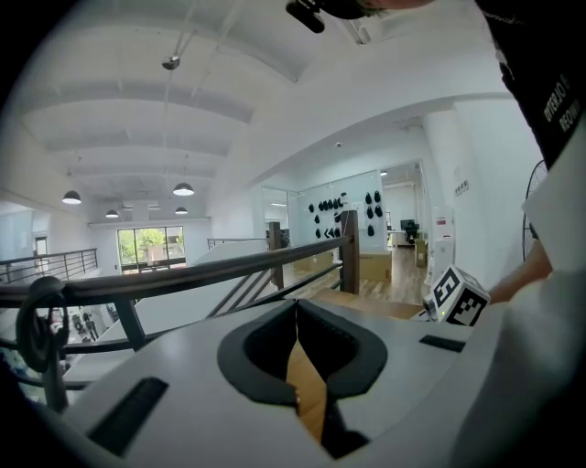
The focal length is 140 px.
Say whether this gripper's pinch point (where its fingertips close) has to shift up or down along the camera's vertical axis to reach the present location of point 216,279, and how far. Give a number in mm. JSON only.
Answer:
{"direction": "down", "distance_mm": 119}

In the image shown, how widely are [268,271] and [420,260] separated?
358.1 centimetres

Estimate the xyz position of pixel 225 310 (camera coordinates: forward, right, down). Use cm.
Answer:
(171.2, -98.2, 111.5)

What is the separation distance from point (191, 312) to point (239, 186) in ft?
8.66

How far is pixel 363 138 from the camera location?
2.72 metres

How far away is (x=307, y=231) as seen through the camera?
4.20 metres

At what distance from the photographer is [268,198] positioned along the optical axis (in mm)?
4537

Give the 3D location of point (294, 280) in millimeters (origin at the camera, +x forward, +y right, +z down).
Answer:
(3198, 2, 1134)

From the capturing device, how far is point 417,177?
14.264 ft

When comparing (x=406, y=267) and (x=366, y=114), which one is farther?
(x=406, y=267)

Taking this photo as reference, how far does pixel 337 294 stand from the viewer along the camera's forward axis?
720 mm

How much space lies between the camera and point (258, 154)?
2360 millimetres

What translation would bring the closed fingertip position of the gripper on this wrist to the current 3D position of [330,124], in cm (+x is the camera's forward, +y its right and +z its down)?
(119.7, 40.8, -128.4)

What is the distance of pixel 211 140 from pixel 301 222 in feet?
11.59

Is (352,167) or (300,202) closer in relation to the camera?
(352,167)

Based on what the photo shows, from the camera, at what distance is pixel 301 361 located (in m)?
0.31

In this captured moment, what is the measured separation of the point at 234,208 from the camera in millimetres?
3834

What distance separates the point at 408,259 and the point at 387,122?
3.97 metres

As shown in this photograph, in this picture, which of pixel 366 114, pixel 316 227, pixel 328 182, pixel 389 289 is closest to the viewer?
pixel 366 114

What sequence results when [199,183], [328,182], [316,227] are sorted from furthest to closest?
[199,183] > [316,227] > [328,182]

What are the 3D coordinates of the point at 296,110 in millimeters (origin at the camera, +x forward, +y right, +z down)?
(1627, 28, -1799)

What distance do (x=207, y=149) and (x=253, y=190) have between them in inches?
75.16

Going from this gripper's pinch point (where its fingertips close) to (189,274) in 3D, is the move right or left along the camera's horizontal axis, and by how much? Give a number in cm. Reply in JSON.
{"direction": "left", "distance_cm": 35.7}

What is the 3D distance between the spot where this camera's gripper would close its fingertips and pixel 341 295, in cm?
70.4

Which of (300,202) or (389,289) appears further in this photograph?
(300,202)

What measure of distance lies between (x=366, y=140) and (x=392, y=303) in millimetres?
3548

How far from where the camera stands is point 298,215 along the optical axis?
435.0cm
